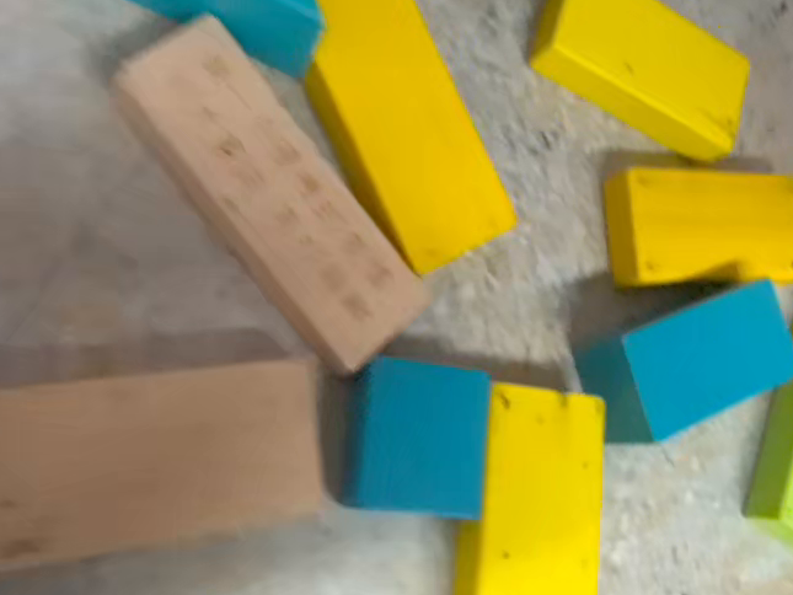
gripper aperture needed for the blue cube at (418, 446)?
3.0 cm
